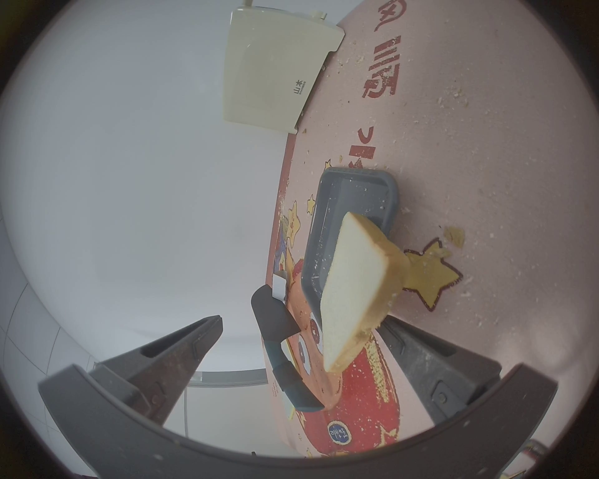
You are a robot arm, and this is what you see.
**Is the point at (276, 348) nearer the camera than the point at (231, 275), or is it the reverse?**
point at (276, 348)

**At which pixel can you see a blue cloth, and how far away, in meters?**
no blue cloth visible

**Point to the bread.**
(359, 286)

